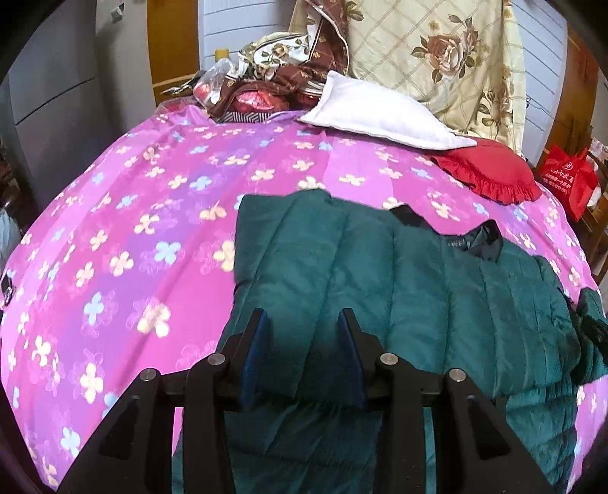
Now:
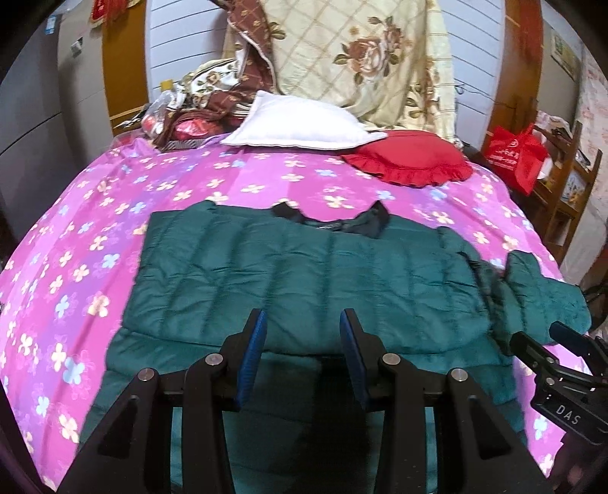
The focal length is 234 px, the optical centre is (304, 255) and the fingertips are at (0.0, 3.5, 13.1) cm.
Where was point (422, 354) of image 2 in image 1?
[524, 390]
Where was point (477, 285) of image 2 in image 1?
[572, 323]
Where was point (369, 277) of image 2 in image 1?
[503, 308]
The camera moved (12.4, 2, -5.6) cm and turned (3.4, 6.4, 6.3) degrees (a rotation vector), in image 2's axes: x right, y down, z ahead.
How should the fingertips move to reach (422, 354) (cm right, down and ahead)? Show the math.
In image 1: (524, 390)
Lens distortion: too large to triangulate
Estimated depth ≈ 19.2 cm
Right of the camera ≈ 11.5 cm
Down from the camera ≈ 9.7 cm
Offset = (right, down, depth) - fingertips = (11.5, 9.7, 19.2) - (0.0, 3.5, 13.1) = (11.5, 6.2, 6.1) cm
If I closed now, would that point be between the fingertips? no
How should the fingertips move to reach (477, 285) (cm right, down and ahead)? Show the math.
In image 1: (572, 323)
Lens distortion: too large to triangulate
Estimated depth ≈ 22.4 cm
Right of the camera ≈ 20.8 cm
Down from the camera ≈ 3.7 cm
Offset = (right, down, depth) - fingertips = (20.8, 3.7, 22.4) - (0.0, 3.5, 13.1) = (20.8, 0.2, 9.3) cm
If I closed now, would that point be between the fingertips? no
